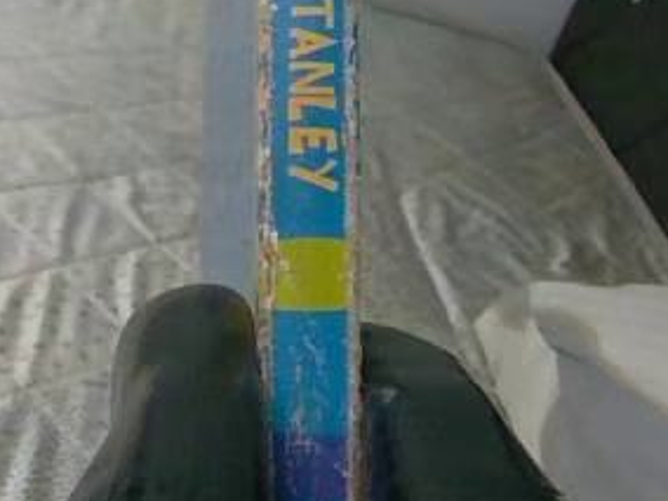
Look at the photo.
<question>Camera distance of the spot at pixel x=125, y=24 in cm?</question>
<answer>108.3 centimetres</answer>
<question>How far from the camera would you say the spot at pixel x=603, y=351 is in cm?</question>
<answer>66.4 centimetres</answer>
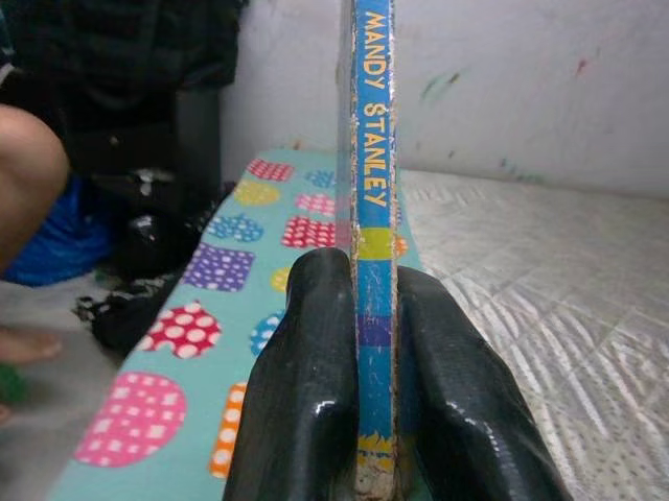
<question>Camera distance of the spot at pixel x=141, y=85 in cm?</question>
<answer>99.4 centimetres</answer>
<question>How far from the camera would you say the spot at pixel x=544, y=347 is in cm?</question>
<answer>72.4 centimetres</answer>
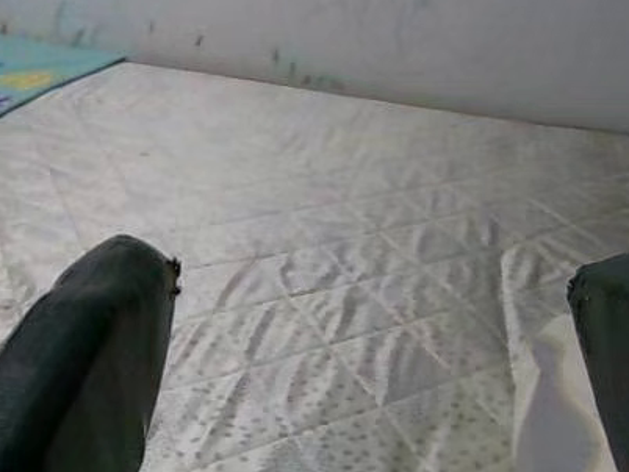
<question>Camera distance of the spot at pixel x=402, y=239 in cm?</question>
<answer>89.2 centimetres</answer>
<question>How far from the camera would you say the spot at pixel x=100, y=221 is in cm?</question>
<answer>89.9 centimetres</answer>
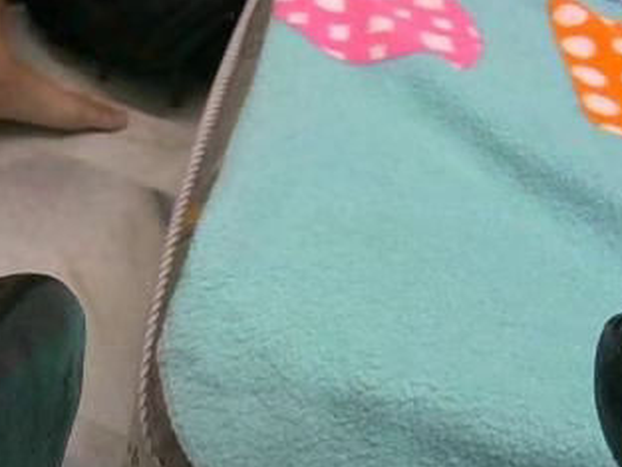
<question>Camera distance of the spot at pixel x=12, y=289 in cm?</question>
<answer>9.0 centimetres</answer>
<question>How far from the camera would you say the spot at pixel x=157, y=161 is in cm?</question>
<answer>96.6 centimetres</answer>
